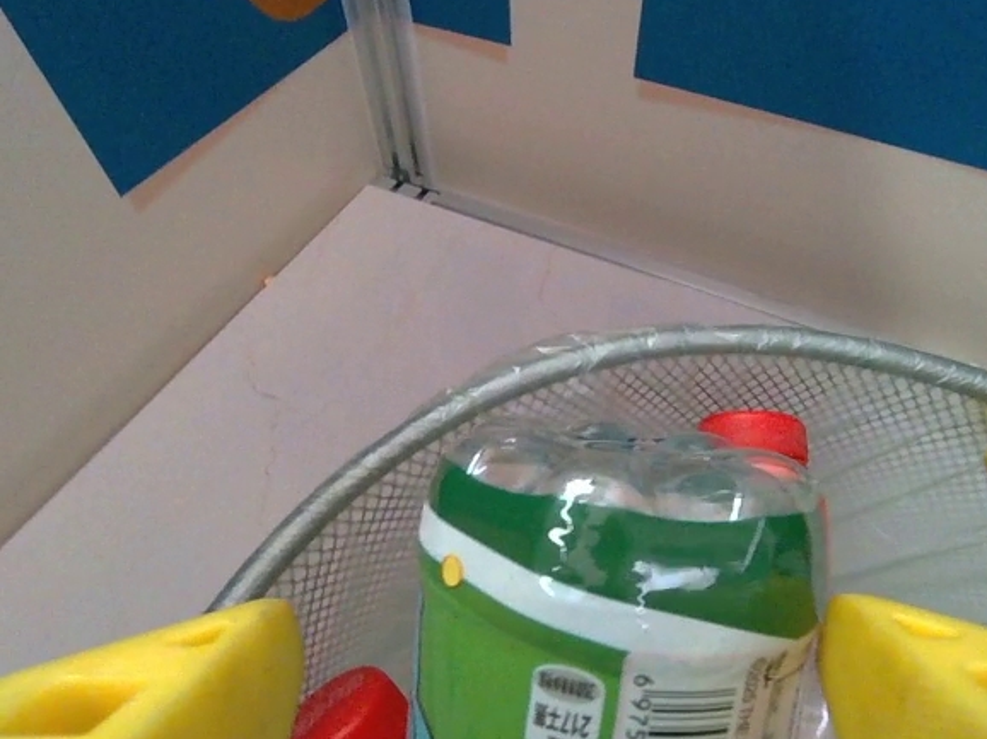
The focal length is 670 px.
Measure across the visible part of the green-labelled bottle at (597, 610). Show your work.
Real size ≈ 5.4 cm
Endpoints: (421, 604), (819, 619)
Size in pixels = √((819 - 421)² + (619 - 604)²) = 398 px
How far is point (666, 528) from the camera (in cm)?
8.5
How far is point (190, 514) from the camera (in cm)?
44.7
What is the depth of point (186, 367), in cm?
51.9
